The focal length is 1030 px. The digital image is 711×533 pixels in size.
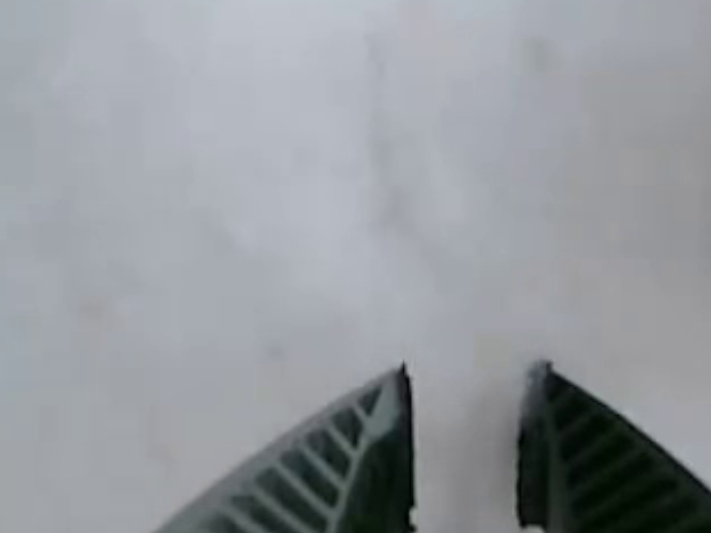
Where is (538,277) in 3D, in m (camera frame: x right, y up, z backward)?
(0.024, -0.002, -0.135)

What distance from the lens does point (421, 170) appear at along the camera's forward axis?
14.3 centimetres

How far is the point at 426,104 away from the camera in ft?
0.469

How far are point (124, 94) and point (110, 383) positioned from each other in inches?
1.67

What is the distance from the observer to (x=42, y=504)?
16.3cm

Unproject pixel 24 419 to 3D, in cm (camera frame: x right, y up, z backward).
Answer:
(-4.9, -2.3, -16.3)

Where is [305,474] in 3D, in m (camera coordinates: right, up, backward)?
(-0.006, -0.025, -0.126)

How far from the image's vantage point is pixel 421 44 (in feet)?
0.468

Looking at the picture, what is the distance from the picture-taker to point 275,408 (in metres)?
0.149

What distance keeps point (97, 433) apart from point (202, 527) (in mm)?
48

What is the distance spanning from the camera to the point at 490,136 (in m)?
0.139

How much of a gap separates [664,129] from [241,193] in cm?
6.0

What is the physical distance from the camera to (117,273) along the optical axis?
157 mm

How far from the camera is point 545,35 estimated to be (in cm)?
13.6

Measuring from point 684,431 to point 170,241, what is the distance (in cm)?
7.7

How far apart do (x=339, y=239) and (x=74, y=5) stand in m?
0.054

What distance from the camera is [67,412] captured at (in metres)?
0.161

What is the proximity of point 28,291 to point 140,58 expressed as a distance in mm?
39
